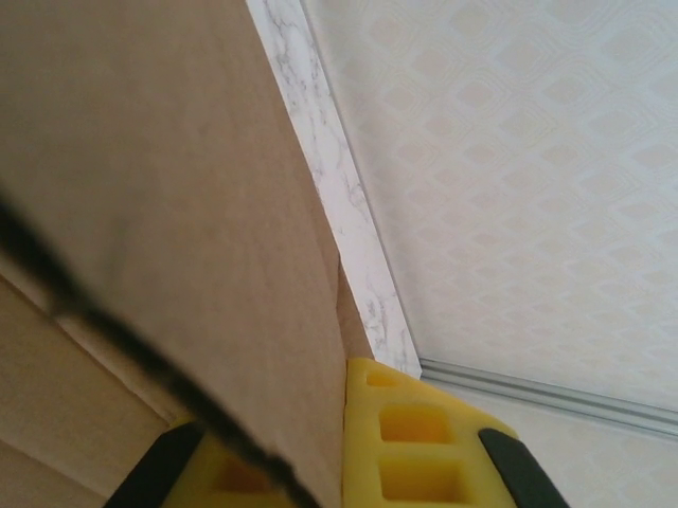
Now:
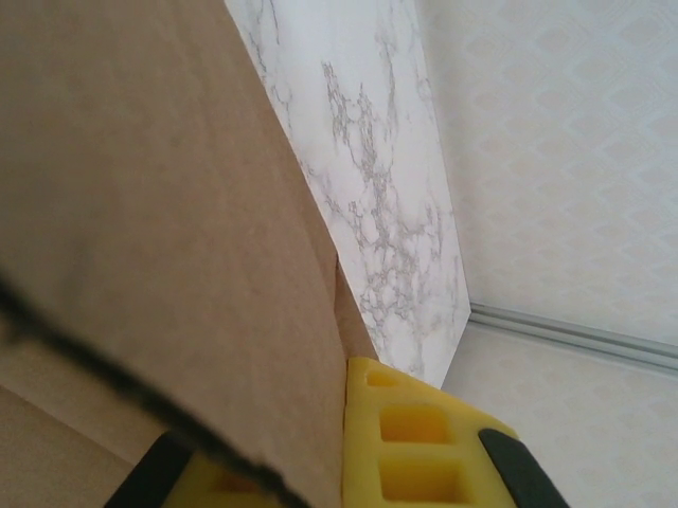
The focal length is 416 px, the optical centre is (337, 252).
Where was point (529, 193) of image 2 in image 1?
[468, 273]
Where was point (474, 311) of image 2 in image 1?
[423, 367]
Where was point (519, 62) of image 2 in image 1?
[448, 167]
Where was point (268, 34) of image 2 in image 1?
hidden
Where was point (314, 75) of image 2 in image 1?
hidden
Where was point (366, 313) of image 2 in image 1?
hidden
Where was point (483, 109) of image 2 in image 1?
[417, 202]
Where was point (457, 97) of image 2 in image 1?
[390, 191]
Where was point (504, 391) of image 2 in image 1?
hidden
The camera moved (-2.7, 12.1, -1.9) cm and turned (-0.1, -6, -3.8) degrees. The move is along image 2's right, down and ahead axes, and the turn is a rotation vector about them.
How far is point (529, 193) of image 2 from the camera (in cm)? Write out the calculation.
Match in image 1: (468, 273)
Lens distortion: small
Without the rotation = (468, 273) rotated by (0.1, 6, 3.8) degrees = (516, 284)
Shift in y = 284 - 193 = 91 px
Pixels from centre = 284 - 252 = 32 px
Depth = (focal length × move down - pixels from centre × move ahead) / shift = (416 × 12.1 - 32 × (-1.9)) / 91 = (5033.6 - (-60.8)) / 91 = 5094.4 / 91 = 56.0 cm
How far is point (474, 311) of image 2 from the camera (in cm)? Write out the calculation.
Match in image 1: (423, 367)
Lens distortion: small
Without the rotation = (423, 367) rotated by (0.1, 6, 3.8) degrees = (461, 376)
Shift in y = 376 - 311 = 65 px
Pixels from centre = 376 - 252 = 124 px
Depth = (focal length × move down - pixels from centre × move ahead) / shift = (416 × 12.1 - 124 × (-1.9)) / 65 = (5033.6 - (-235.6)) / 65 = 5269.2 / 65 = 81.1 cm
